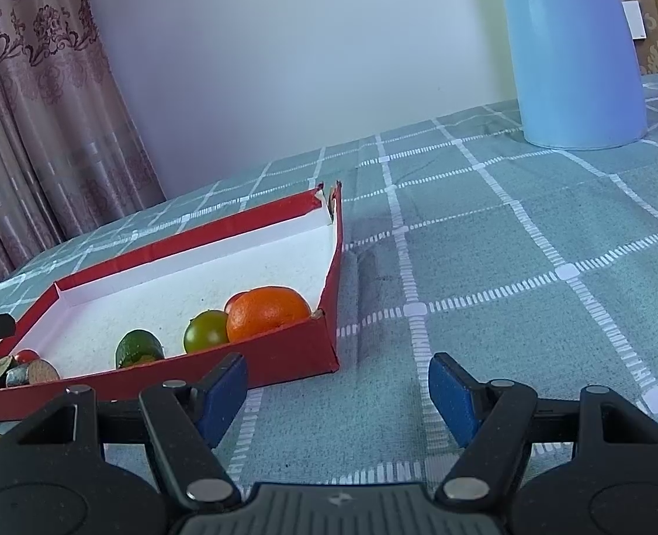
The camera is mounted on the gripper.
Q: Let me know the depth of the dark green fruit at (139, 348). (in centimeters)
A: Approximately 24.4cm
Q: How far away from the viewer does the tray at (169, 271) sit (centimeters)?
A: Approximately 39.8cm
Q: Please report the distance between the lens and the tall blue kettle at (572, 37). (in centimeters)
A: Approximately 32.5cm
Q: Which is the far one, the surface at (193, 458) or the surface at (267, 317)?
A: The surface at (267, 317)
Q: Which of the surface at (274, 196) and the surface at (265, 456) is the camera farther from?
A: The surface at (274, 196)
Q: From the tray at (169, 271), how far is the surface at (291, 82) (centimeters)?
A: Approximately 89.2cm
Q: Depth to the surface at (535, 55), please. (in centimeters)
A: Approximately 36.6cm
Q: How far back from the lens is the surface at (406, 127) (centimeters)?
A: Approximately 64.7cm
